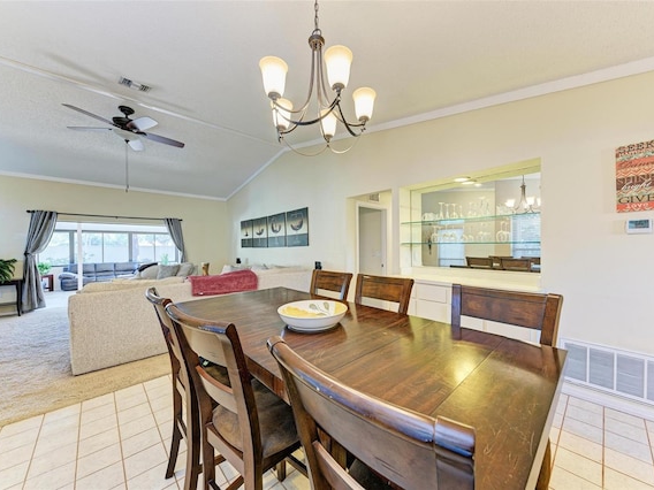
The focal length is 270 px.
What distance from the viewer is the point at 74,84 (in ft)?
9.57

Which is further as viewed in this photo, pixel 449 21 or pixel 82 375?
pixel 82 375

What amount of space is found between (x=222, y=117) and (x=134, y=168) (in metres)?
2.96

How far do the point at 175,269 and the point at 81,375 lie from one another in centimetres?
265

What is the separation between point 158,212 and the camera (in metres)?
6.55

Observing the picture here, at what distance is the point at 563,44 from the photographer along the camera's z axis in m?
1.82

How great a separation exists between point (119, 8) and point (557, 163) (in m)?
3.48

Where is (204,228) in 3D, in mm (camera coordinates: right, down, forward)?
(-3232, -443, 7255)

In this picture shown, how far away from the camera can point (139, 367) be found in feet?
9.03

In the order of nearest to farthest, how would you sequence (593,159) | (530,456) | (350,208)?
(530,456) → (593,159) → (350,208)

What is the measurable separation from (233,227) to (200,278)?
4212 mm

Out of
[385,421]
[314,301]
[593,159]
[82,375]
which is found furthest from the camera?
[82,375]

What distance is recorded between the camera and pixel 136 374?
261 centimetres

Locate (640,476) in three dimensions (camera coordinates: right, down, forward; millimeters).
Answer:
(1636, 1208, 1365)

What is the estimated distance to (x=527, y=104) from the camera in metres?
2.33

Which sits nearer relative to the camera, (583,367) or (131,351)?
(583,367)

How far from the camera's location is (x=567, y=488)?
1.32 meters

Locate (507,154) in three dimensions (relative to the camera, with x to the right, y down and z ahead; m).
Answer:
(1.67, -0.84, 2.46)

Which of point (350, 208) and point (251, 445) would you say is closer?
point (251, 445)

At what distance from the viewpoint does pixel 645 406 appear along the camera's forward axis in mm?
1811

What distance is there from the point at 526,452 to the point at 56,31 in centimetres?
366

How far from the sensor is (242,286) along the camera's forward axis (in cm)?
359

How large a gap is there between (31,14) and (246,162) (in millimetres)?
3613
